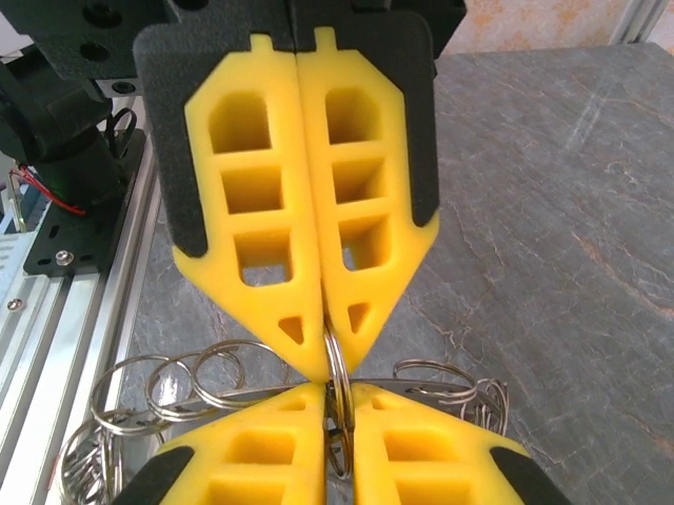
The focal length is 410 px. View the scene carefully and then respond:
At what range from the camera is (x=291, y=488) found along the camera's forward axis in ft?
0.18

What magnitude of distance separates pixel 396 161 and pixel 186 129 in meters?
0.04

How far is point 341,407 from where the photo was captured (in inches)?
3.28

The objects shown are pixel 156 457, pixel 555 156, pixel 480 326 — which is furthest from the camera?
pixel 555 156

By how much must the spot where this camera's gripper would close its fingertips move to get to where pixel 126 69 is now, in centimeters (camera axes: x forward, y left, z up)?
(0.5, 5.2, 7.8)

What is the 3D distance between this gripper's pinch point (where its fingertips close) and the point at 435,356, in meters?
0.23

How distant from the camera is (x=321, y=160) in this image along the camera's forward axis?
0.252 feet

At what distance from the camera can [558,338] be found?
31.2 cm

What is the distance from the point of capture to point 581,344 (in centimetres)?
30.9

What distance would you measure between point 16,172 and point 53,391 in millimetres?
217

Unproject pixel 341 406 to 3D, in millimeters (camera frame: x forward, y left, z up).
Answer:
(83, 0, -32)

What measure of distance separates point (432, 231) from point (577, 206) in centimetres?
38.4

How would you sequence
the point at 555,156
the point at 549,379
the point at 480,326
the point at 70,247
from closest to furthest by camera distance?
the point at 549,379, the point at 480,326, the point at 70,247, the point at 555,156

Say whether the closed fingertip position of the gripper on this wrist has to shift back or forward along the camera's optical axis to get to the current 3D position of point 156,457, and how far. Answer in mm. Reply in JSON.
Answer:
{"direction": "back", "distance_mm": 31}

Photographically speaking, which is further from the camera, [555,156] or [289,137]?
[555,156]

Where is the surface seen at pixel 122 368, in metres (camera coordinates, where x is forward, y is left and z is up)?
(0.297, 0.159, -0.087)

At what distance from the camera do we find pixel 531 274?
35.1cm

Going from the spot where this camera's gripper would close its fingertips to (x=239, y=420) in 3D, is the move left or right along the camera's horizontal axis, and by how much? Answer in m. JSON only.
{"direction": "left", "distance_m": 0.018}

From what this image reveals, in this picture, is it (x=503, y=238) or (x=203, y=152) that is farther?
(x=503, y=238)

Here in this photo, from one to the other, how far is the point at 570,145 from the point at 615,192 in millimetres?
79

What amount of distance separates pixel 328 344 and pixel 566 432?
0.26 meters

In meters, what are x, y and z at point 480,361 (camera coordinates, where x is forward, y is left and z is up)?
(0.301, -0.102, -0.083)

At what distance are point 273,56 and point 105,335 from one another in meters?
0.31

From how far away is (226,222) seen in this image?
7.4 centimetres

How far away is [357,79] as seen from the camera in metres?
0.08

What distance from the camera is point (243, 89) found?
72mm

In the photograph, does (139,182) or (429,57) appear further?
(139,182)
